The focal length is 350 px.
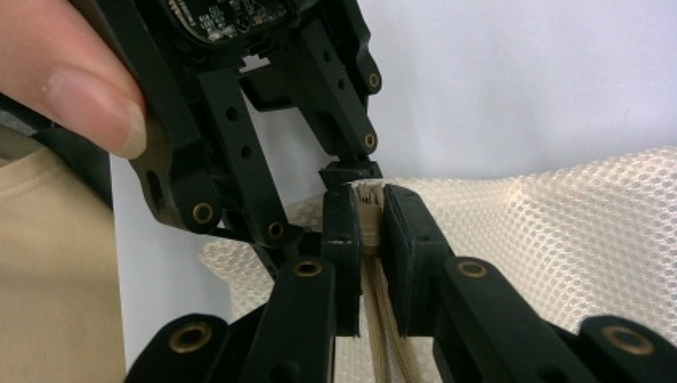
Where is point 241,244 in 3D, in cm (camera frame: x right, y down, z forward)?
(-4.3, 2.4, 15.4)

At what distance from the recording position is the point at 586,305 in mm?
147

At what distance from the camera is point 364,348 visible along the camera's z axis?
0.462 feet

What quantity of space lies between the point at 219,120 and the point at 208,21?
0.077 feet

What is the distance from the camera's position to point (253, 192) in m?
0.100

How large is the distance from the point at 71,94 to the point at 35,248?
0.592 feet

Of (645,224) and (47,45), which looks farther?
(645,224)

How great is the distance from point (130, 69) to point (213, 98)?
1.9 centimetres

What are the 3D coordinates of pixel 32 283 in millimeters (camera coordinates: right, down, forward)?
(-167, 51, 189)

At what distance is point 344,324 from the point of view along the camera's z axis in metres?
0.073

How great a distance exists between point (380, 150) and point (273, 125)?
2.15 inches

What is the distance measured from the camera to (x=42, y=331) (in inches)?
7.23

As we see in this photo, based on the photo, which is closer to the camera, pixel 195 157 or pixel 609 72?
pixel 195 157

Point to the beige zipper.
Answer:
(379, 319)

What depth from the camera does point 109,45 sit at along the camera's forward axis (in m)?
0.073

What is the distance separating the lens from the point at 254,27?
0.095 meters

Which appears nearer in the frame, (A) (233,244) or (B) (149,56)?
(B) (149,56)

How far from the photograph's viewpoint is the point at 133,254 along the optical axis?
162mm
